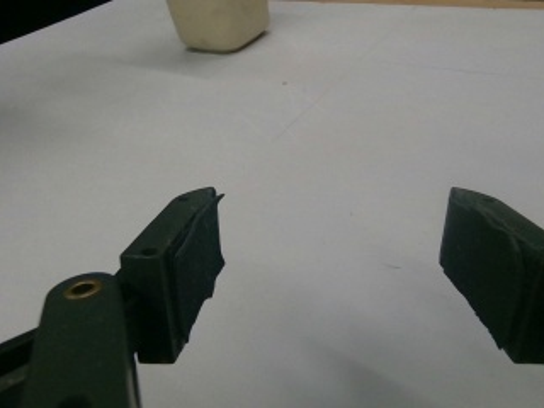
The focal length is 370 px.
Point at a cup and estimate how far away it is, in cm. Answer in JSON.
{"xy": [220, 24], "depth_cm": 34.4}
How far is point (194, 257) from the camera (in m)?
0.081
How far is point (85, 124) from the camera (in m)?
0.296
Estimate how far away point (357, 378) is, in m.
0.129
